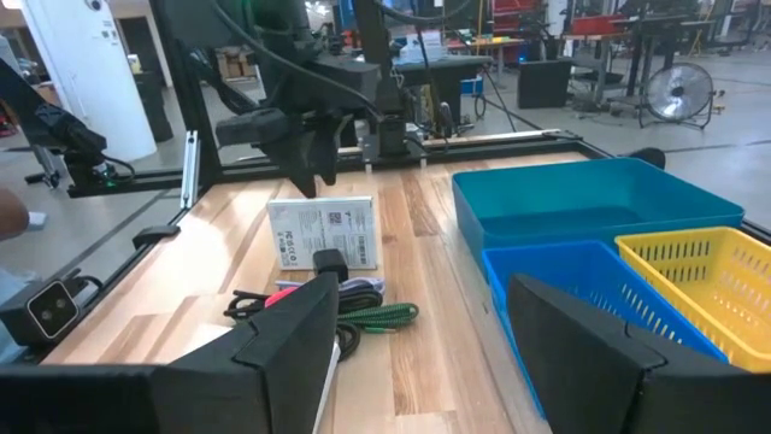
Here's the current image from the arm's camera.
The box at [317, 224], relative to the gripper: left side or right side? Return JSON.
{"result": "left"}
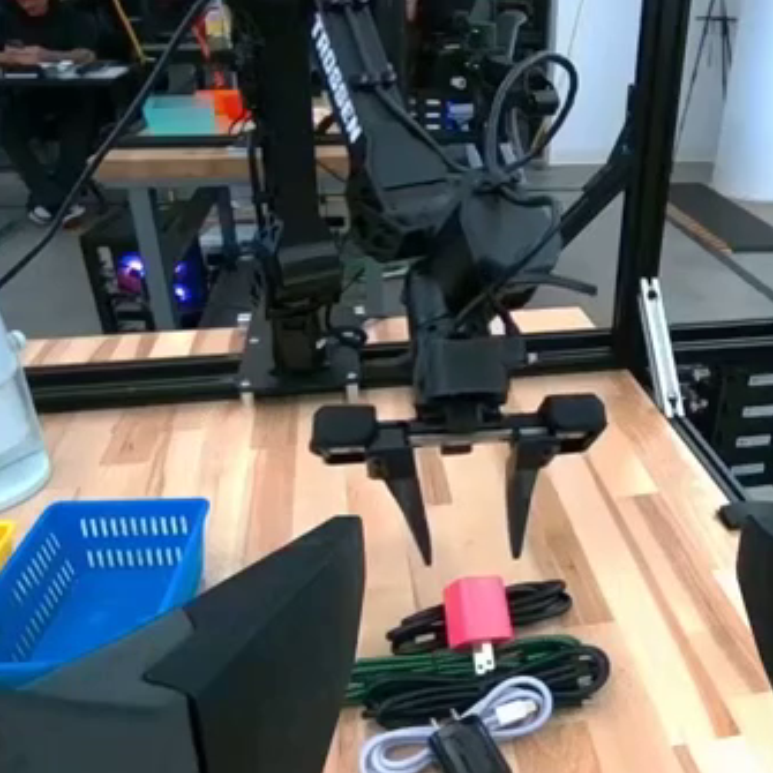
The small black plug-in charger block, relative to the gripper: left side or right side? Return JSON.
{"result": "left"}
